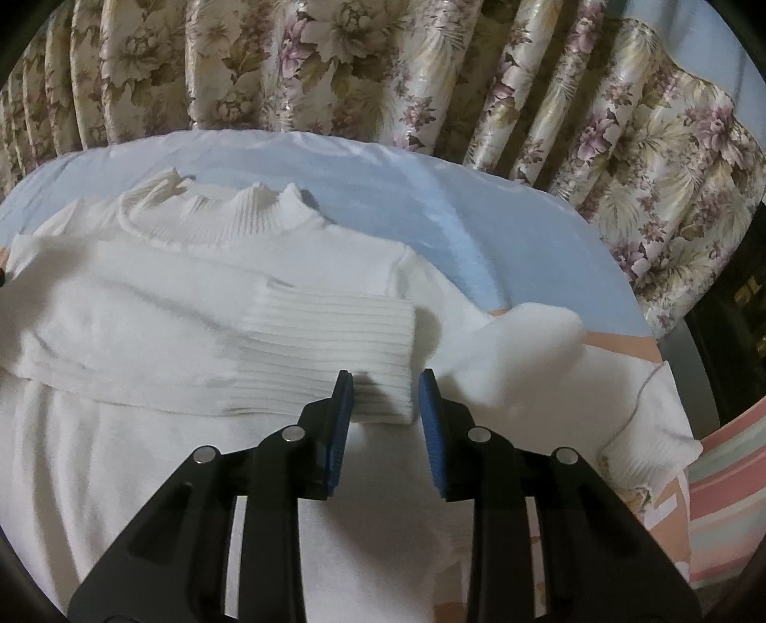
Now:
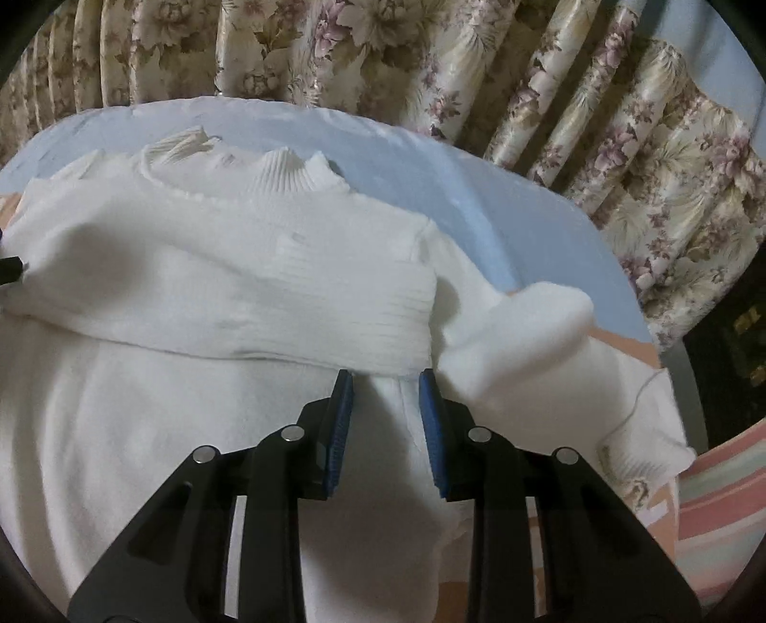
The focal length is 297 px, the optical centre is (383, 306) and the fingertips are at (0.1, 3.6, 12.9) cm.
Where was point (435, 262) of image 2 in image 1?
[414, 291]
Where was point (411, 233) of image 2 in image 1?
[387, 264]
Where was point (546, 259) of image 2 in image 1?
[535, 266]
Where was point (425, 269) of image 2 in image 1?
[403, 303]
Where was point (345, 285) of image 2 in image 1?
[322, 330]
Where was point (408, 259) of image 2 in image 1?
[385, 292]
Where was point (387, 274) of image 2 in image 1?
[362, 314]
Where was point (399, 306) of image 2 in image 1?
[375, 347]
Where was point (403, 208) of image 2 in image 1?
[379, 237]
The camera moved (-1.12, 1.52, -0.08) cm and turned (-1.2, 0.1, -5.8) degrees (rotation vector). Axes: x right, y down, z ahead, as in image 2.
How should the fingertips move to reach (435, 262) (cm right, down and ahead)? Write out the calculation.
Match in image 1: (414, 291)
Lens distortion: small
Without the rotation = (414, 291) rotated by (1.2, -0.1, 5.8) degrees = (415, 288)
Shift in y = 288 - 262 = 26 px
Pixels from centre = 288 - 306 = -18 px
Depth = (focal length · move down - pixels from centre · move ahead) / shift = (297 · 1.52 - (-18) · (-0.08)) / 26 = (451.44 - 1.44) / 26 = 450 / 26 = 17.3 cm
Right of the camera ≈ 3.1 cm
Down from the camera ≈ -2.7 cm
From the fingertips = (right, down, depth) - fingertips = (3.1, -2.7, 17.3) - (0.1, 3.6, 12.9) = (3.0, -6.3, 4.4) cm
Would the fingertips close on that exact spot? no
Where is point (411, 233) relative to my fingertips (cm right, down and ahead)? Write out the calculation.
Match in image 1: (387, 264)
Lens distortion: small
Without the rotation = (387, 264) rotated by (1.2, -0.1, 5.8) degrees = (391, 258)
Shift in y = 258 - 233 = 25 px
Pixels from centre = 258 - 306 = -48 px
Depth = (focal length · move down - pixels from centre · move ahead) / shift = (297 · 1.52 - (-48) · (-0.08)) / 25 = (451.44 - 3.84) / 25 = 447.6 / 25 = 17.9 cm
Right of the camera = (x - centre x) · depth / focal length = (411 - 383) · 17.9 / 297 = 1.7 cm
Down from the camera = (y - centre y) · depth / focal length = (233 - 306) · 17.9 / 297 = -4.4 cm
From the fingertips = (right, down, depth) - fingertips = (1.7, -4.4, 17.9) - (0.1, 3.6, 12.9) = (1.6, -8.0, 5.0) cm
Would the fingertips close on that exact spot? no
